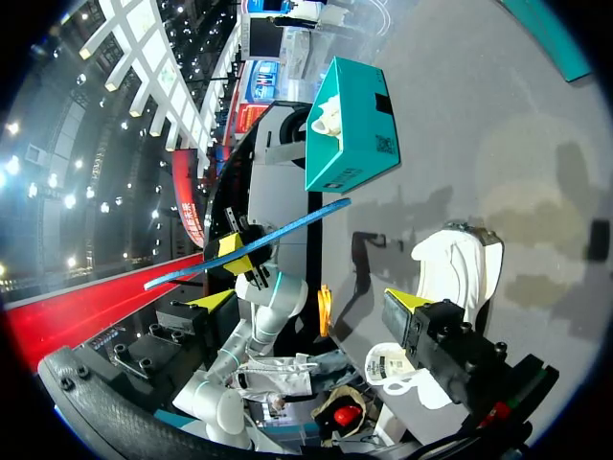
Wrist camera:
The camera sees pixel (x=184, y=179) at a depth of 18.2ft.
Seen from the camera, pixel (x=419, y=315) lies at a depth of 0.2ft.
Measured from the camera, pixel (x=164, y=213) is 17.5ft away.
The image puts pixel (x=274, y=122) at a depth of 8.9ft.
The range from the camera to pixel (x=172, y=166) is 17.7ft.
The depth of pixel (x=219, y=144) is 20.7ft.
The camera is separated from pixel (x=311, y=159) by 2.4ft.
